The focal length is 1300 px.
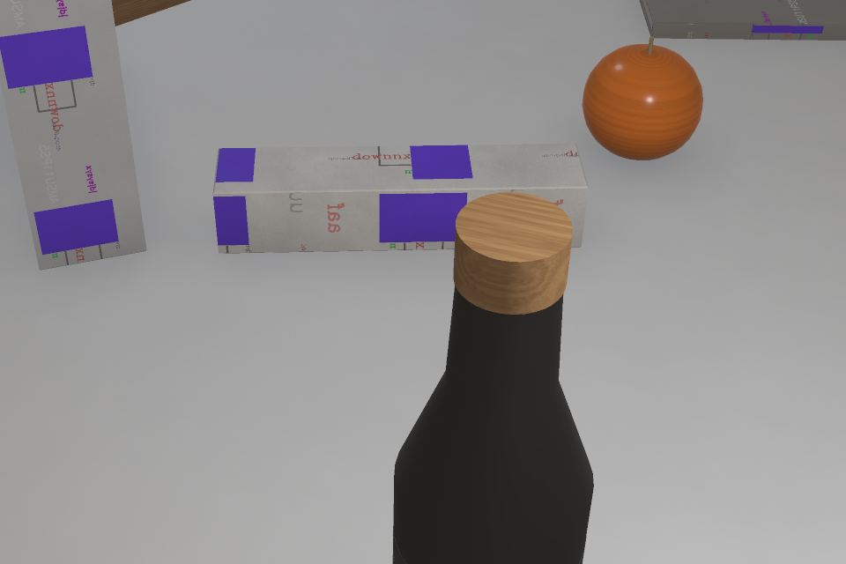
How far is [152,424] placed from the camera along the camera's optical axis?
59.6 cm

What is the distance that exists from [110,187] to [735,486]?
34.1 centimetres

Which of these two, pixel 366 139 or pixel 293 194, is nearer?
pixel 293 194

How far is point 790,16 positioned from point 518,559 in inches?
24.98

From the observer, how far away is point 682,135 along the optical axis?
2.449 ft

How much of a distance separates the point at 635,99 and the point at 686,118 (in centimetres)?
3.3

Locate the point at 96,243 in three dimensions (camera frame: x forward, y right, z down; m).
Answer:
(0.682, -0.172, -0.020)

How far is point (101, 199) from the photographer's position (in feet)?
2.188

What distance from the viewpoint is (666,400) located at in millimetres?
615

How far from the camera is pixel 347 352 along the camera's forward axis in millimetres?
636

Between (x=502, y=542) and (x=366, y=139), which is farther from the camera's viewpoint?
(x=366, y=139)

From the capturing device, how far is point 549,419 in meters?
0.359

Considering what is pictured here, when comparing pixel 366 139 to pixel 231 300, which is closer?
pixel 231 300

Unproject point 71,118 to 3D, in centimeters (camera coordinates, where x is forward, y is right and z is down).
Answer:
(63.3, -17.2, -8.0)

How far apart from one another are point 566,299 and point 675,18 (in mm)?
307

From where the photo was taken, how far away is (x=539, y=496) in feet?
1.192

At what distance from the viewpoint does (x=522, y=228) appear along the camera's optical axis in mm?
330
